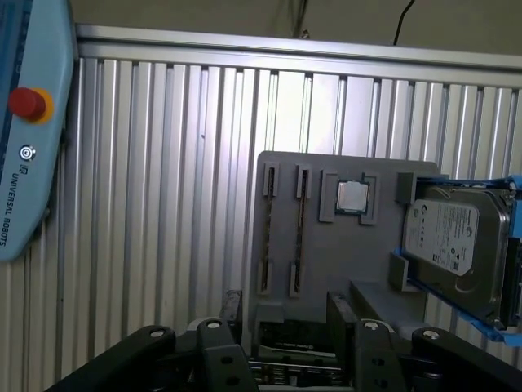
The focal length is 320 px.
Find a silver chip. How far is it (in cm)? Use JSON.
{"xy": [353, 198], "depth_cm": 35.5}
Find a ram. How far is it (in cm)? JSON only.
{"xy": [298, 229], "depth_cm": 36.7}
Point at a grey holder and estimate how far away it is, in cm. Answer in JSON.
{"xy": [327, 262], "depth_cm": 37.2}
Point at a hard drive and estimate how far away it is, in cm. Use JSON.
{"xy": [449, 241], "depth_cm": 28.2}
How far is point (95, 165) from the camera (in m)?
0.375
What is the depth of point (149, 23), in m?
0.370
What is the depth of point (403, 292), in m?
0.375
